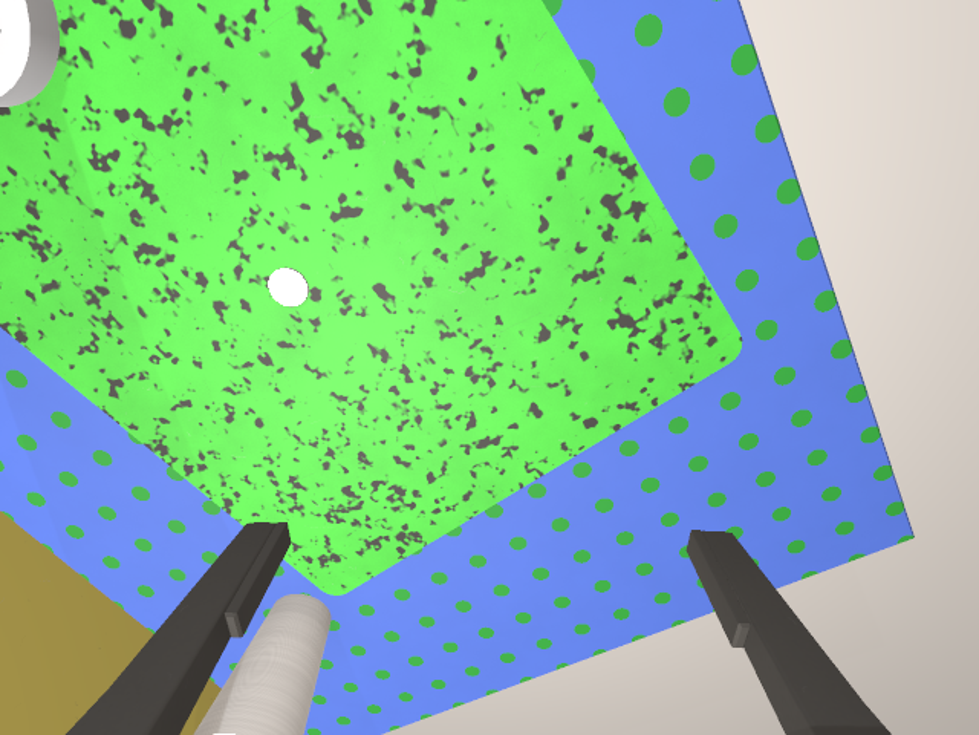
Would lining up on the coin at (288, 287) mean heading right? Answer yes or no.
no
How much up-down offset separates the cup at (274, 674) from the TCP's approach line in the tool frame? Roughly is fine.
down 248 mm
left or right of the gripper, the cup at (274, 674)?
left
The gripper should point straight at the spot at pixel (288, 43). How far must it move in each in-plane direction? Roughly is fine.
left 102 mm, up 128 mm
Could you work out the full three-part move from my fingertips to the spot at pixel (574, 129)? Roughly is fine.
right 43 mm, up 90 mm, forward 200 mm
